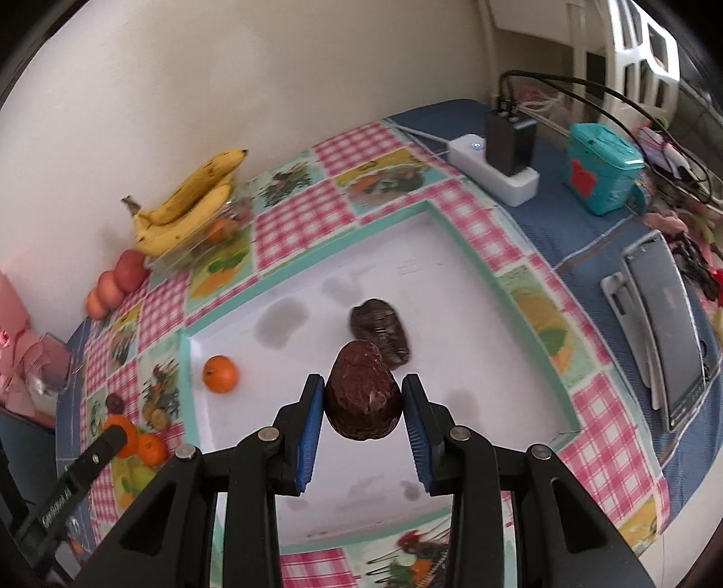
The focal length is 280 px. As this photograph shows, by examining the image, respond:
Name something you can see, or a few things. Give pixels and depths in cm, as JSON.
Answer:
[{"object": "dark avocado", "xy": [363, 398], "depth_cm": 10.5}]

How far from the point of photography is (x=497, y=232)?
23.9 centimetres

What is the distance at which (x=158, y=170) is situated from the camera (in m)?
0.347

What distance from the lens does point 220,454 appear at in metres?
0.070

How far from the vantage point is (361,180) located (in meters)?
0.331

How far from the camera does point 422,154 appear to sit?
1.088 ft

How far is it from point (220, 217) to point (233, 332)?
153mm

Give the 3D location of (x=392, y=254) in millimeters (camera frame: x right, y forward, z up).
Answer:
(30, 257, 53)

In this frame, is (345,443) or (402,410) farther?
(345,443)

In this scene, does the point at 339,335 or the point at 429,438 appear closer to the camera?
the point at 429,438

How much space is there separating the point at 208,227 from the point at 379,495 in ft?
1.143

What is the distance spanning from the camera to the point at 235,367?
23.9cm

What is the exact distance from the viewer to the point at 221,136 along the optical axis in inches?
13.92

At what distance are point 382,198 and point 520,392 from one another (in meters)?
0.239

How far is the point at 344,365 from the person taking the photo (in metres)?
0.116

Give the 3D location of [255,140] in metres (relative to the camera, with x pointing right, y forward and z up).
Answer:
(-0.178, 0.385, 0.290)

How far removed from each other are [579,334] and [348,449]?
20.9 cm

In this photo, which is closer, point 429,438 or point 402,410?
point 429,438
